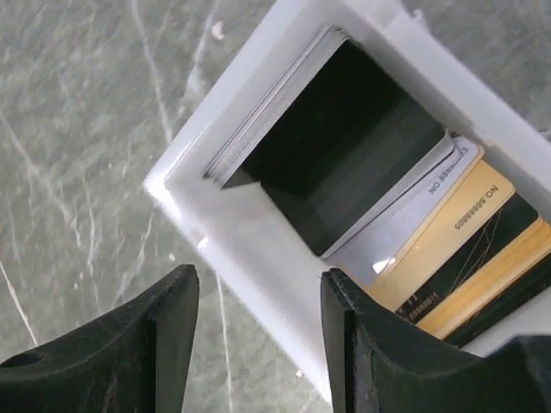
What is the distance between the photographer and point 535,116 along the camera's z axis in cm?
20.6

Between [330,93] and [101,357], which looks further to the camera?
[330,93]

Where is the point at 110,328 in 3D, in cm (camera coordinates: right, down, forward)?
(-3.4, 2.5, 9.3)

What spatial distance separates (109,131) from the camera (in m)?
0.31

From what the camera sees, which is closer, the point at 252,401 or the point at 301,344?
the point at 301,344

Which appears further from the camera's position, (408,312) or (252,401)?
(252,401)

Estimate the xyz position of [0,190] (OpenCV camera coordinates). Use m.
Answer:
(-0.215, -0.013, 0.358)

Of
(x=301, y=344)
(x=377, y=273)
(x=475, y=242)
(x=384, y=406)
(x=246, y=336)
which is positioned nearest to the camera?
(x=384, y=406)

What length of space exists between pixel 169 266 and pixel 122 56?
0.14m

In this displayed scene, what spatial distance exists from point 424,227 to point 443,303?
1.45 inches

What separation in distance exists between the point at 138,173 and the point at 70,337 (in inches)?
8.73

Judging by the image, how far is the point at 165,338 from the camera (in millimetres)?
108

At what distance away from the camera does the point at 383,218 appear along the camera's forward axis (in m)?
0.22

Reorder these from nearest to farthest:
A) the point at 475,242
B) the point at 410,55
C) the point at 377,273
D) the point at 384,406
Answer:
1. the point at 384,406
2. the point at 410,55
3. the point at 475,242
4. the point at 377,273

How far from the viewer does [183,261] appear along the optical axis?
29.4 cm

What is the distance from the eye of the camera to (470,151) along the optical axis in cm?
20.2

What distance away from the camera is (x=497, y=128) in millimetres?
139

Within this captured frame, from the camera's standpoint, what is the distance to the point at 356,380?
0.288ft

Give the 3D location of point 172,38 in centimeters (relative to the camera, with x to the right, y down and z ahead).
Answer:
(-6.2, -10.1, 27.8)

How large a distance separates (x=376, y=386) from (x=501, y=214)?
155 mm

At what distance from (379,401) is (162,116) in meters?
0.25

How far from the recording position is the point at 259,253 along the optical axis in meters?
0.20

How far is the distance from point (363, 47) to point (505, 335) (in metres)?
0.14
